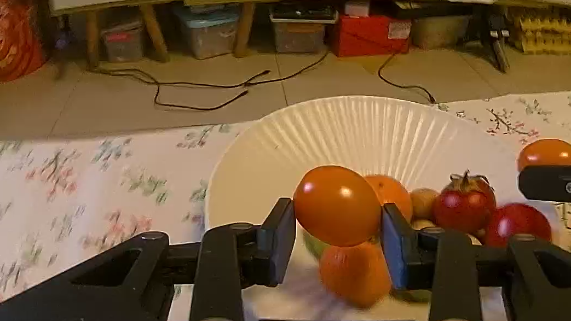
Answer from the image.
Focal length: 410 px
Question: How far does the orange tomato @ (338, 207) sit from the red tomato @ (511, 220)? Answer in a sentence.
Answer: In the real scene, the red tomato @ (511, 220) and the orange tomato @ (338, 207) are separated by 11.2 cm, point to point.

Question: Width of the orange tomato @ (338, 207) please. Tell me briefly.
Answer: For the orange tomato @ (338, 207), the width is 3.1 cm.

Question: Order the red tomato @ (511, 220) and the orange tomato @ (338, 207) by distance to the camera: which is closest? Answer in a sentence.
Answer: Between the red tomato @ (511, 220) and the orange tomato @ (338, 207), the one more in the foreground is the orange tomato.

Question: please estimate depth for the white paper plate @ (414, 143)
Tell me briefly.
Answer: The depth of the white paper plate @ (414, 143) is 29.4 cm.

